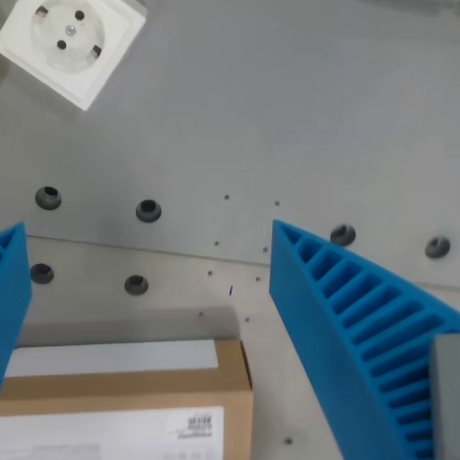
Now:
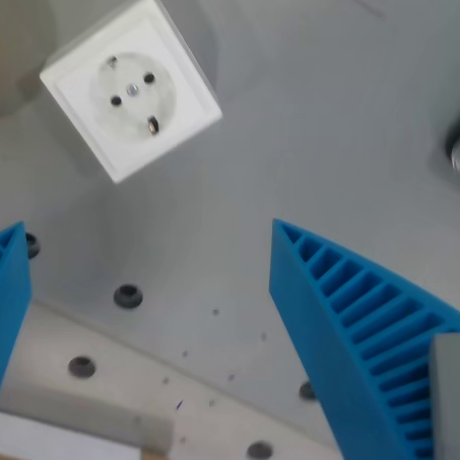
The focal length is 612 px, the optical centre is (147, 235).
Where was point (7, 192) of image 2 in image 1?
[17, 158]
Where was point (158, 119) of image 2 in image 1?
[100, 45]
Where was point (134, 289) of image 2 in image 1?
[153, 204]
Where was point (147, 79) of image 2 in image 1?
[78, 16]
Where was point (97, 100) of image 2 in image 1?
[45, 48]
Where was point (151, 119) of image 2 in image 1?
[94, 47]
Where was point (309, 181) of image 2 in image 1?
[257, 51]
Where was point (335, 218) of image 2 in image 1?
[294, 76]
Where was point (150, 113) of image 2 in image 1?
[92, 43]
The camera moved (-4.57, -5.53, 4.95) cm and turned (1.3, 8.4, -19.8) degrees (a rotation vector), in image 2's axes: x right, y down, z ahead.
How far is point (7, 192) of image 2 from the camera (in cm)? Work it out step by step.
In image 1: (17, 158)
Lens distortion: small
Without the rotation = (17, 158) rotated by (-1.3, -8.4, 19.8) degrees = (-45, 112)
Parallax in y = 112 - 192 = -80 px
Pixels from centre = 112 - 235 = -123 px
Depth = (focal length * move down - pixels from centre * move ahead) / parallax = (612 * (-5.53) - (-123) * 4.95) / (-80) = (-3384.36 - (-608.85)) / (-80) = -2775.51 / (-80) = 34.7 cm
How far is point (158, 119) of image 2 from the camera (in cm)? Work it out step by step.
In image 1: (100, 45)
Lens distortion: small
Without the rotation = (100, 45) rotated by (-1.3, -8.4, 19.8) degrees = (77, 37)
Parallax in y = 37 - 119 = -82 px
Pixels from centre = 37 - 235 = -198 px
Depth = (focal length * move down - pixels from centre * move ahead) / parallax = (612 * (-5.53) - (-198) * 4.95) / (-82) = (-3384.36 - (-980.1)) / (-82) = -2404.26 / (-82) = 29.3 cm
